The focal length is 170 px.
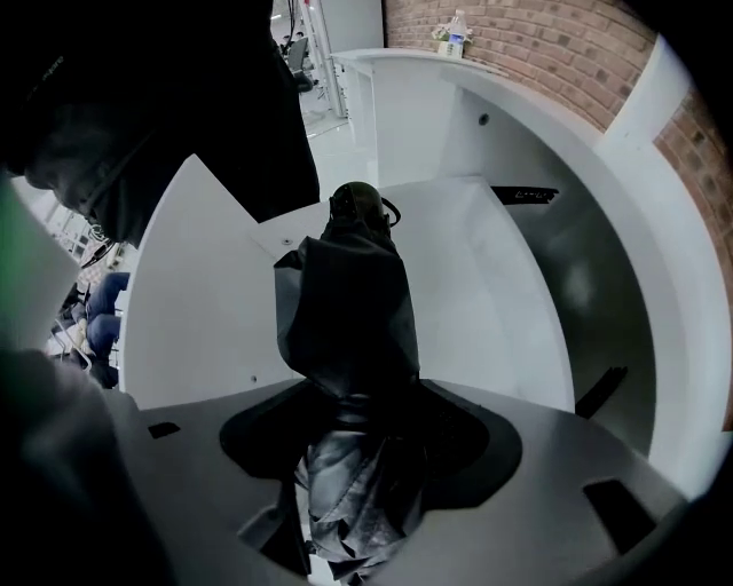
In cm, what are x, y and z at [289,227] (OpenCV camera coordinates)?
(-9.1, -7.9, 18.6)

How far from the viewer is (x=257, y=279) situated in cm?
18.6

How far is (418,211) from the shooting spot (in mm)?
210

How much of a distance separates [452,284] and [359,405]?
192 mm

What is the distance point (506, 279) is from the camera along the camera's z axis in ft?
0.598

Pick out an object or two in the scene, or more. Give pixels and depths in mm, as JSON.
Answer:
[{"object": "drawer", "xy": [481, 298], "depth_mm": 200}, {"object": "umbrella", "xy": [344, 309], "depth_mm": 66}]

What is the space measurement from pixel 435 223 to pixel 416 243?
0.040 m

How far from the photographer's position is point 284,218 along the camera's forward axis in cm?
17.6

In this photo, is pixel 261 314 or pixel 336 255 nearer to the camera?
pixel 336 255

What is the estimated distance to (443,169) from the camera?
18.7cm

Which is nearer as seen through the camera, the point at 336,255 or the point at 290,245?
the point at 336,255

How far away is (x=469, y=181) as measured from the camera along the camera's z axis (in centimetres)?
18.8

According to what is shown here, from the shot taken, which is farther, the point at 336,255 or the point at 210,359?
the point at 210,359

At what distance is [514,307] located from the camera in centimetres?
17.6

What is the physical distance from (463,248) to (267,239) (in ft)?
0.843

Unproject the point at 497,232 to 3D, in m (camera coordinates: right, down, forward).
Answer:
(0.168, -0.079, 0.185)

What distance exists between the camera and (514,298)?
0.175 metres

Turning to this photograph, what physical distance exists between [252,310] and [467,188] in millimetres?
306
